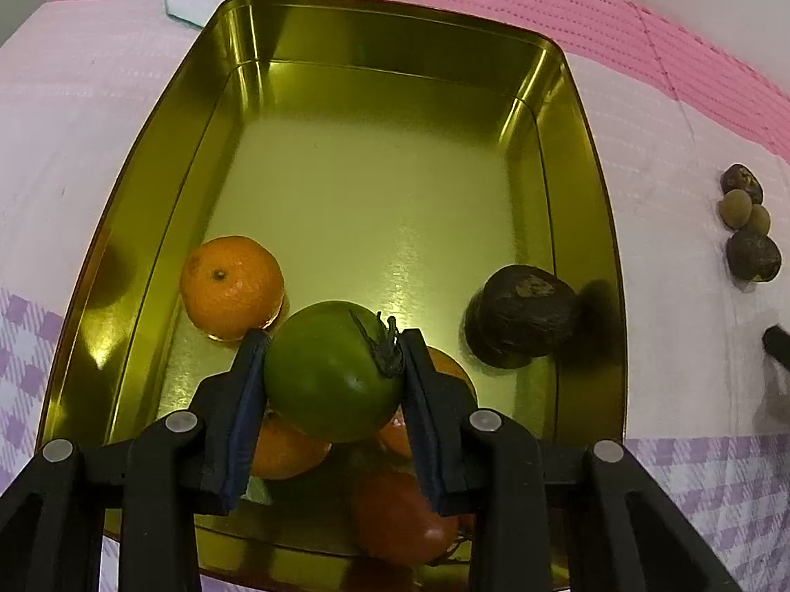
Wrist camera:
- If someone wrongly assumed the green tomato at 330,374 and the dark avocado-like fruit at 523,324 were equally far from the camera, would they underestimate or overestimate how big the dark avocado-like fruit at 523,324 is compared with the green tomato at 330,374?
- Underestimate
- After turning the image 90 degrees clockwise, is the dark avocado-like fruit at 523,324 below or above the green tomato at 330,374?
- Below
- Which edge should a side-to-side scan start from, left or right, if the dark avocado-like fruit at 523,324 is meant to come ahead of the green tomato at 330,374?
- Right
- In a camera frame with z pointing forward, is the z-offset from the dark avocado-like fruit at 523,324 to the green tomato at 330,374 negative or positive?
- Negative
